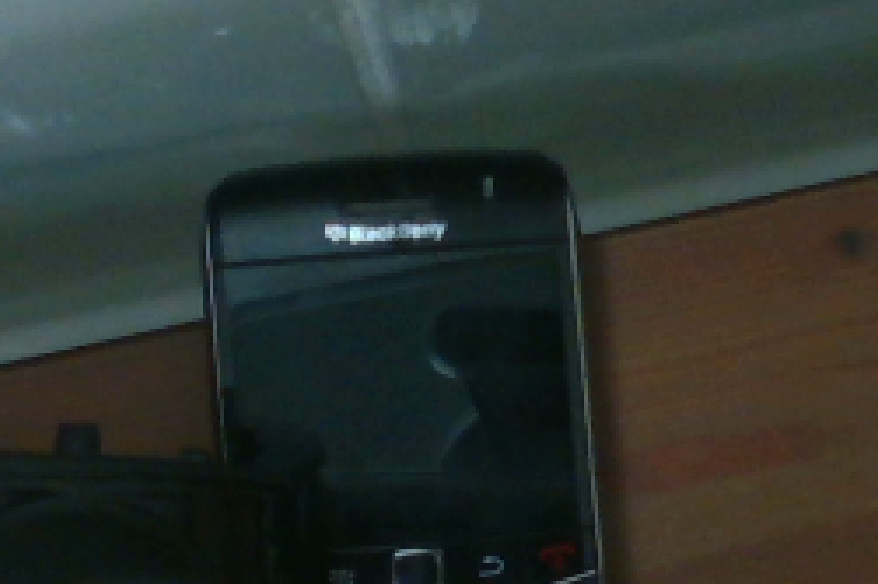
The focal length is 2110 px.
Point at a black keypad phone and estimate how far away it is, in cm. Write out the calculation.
Position in the image: (411, 494)
Edges: (297, 502), (594, 477)
Size in pixels = sqrt((594 - 297)^2 + (502 - 477)^2) = 298 px
True size ≈ 4.7 cm
Depth = focal length * true size / size in pixels = 2110 * 4.7 / 298 = 33.3 cm
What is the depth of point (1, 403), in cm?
34.5
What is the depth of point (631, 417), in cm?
34.9
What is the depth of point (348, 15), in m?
0.272
